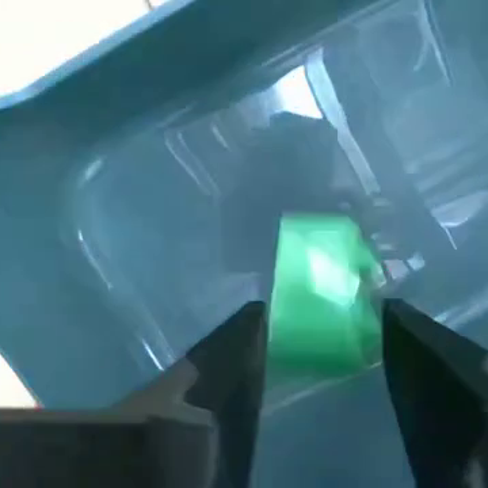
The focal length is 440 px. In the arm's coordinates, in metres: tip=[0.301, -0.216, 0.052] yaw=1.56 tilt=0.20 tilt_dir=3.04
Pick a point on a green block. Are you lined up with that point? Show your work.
Green block: pixel (316, 311)
Where the gripper would land: (320, 320)
Error right in the image ≈ -0.002 m
Error up in the image ≈ 0.004 m
Image right, in the arm's axes = (cos(yaw), sin(yaw)) = (cos(1.56), sin(1.56)) = (0.011, 1.000)
Image up, in the arm's axes = (-sin(yaw), cos(yaw)) = (-1.000, 0.011)
Move = error right × image right + error up × image up = -0.002 × (0.011, 1.000) + 0.004 × (-1.000, 0.011) = (-0.004, -0.002) m
Goal = tip + move = (0.301, -0.216) + (-0.004, -0.002) = (0.297, -0.218) m
Length of the move = √((-0.004)² + (-0.002)²) = 0.004 m
Lined up (within 0.02 m)? 0.004 < 0.02, so yes
